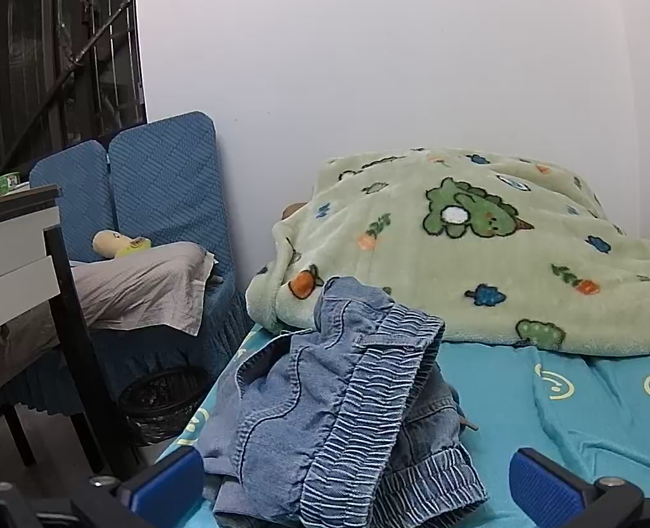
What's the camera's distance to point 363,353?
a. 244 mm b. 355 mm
b.

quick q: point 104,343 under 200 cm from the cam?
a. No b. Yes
b.

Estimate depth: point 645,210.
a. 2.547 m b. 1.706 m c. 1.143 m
c.

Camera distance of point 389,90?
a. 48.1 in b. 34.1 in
a.

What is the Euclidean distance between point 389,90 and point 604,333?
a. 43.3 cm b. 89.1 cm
b.

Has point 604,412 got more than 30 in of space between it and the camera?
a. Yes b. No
b.

